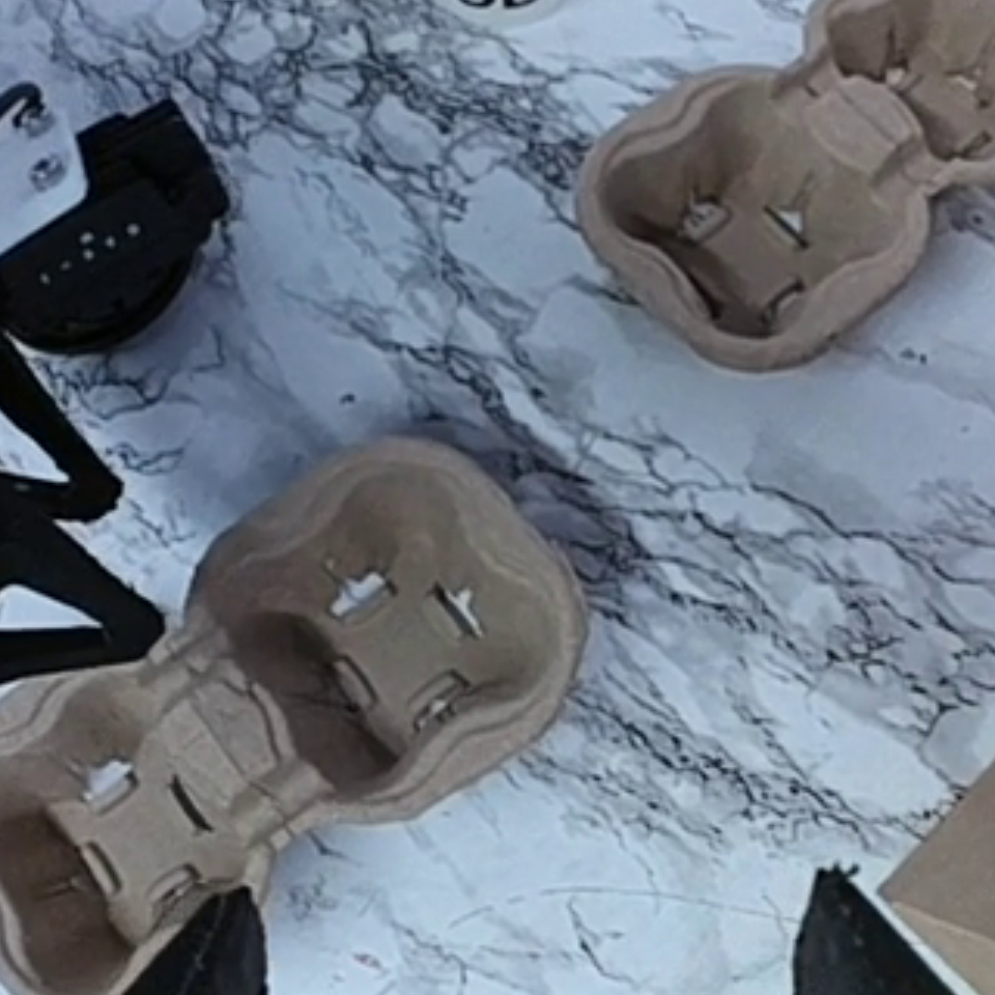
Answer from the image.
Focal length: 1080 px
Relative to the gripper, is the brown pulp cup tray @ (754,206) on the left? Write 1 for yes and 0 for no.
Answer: 0
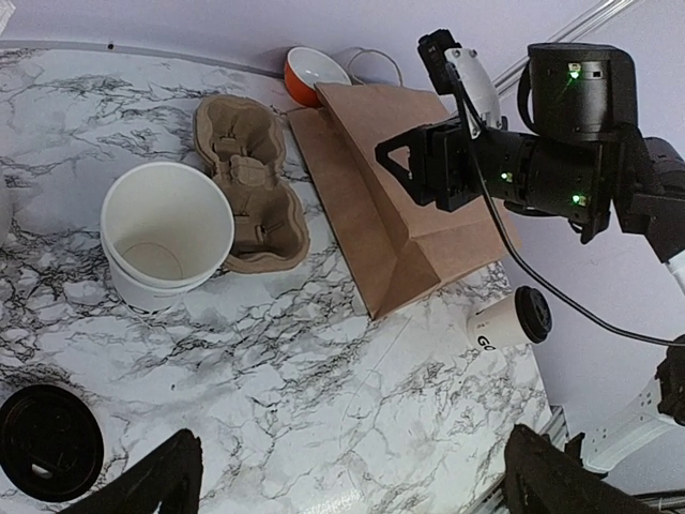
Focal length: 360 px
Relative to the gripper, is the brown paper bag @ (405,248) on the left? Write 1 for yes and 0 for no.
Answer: 0
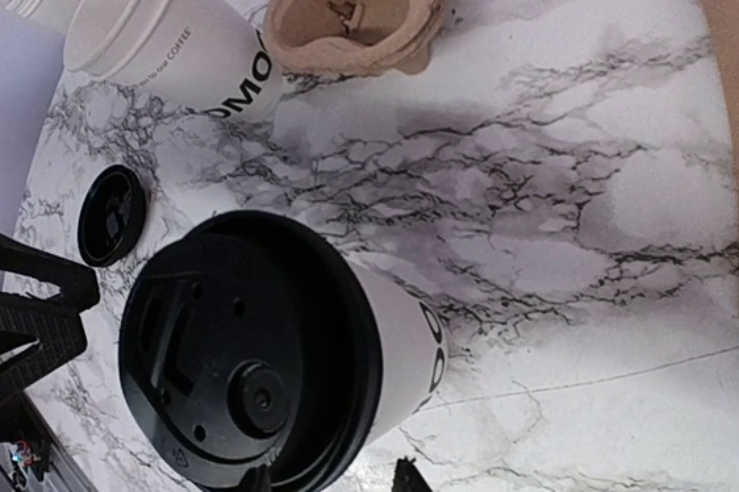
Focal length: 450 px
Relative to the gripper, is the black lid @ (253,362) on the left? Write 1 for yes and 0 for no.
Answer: 1
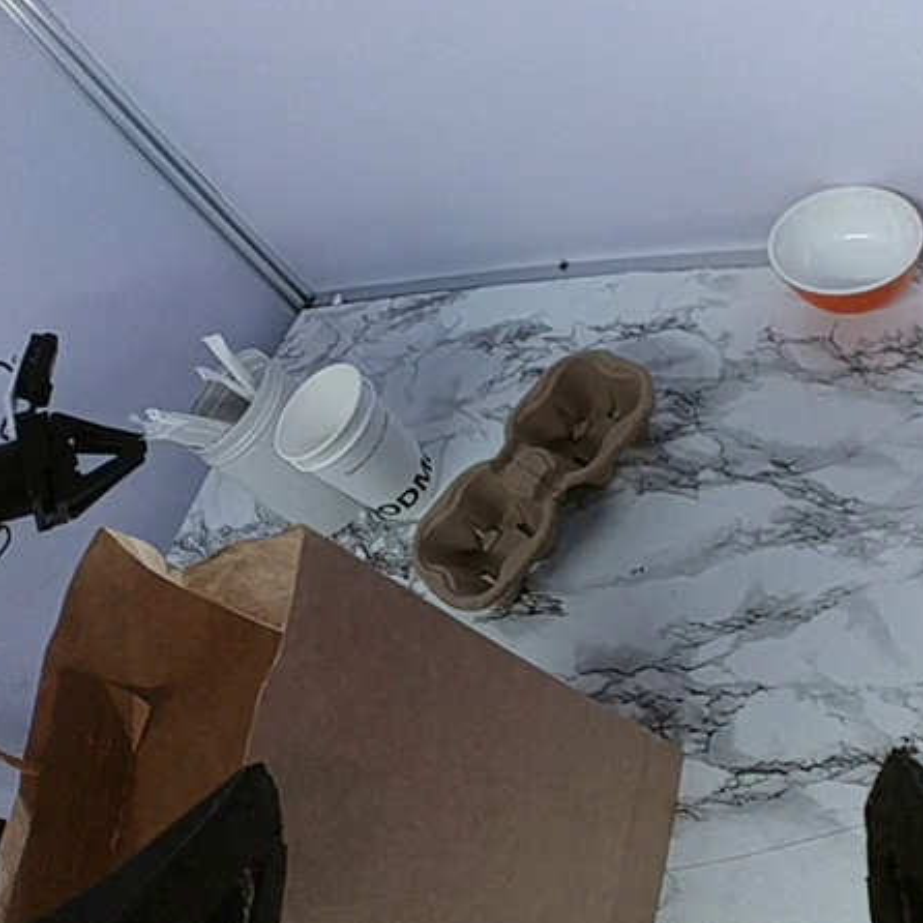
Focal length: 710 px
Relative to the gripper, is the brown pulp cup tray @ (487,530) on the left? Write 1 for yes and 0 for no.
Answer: 1
